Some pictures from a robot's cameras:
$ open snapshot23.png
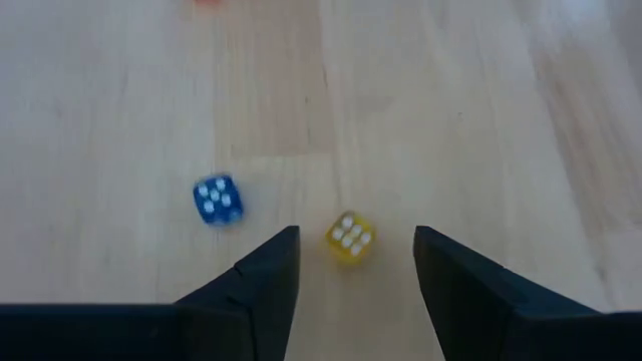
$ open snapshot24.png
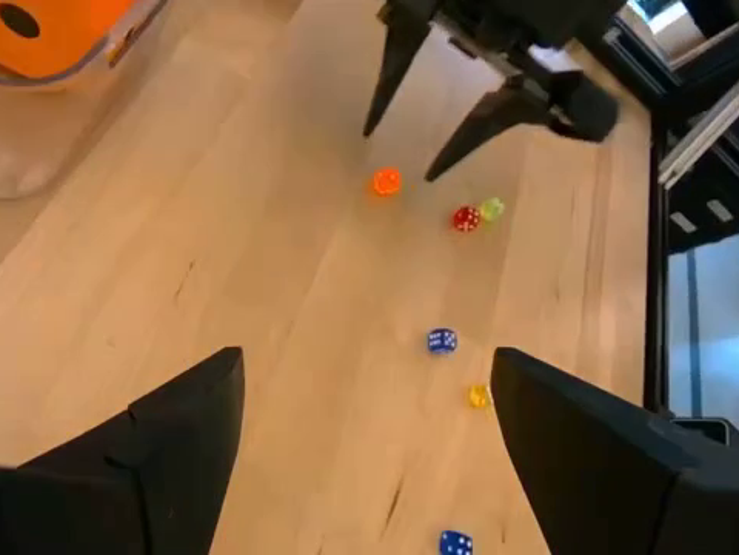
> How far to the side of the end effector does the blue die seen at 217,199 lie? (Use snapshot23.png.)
The side offset from the fingertips to the blue die seen at 217,199 works out to 4.7 cm to the left.
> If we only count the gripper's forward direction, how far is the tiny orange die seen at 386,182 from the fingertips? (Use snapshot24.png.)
The gripper's remaining advance to be level with the tiny orange die seen at 386,182 is 31.7 cm.
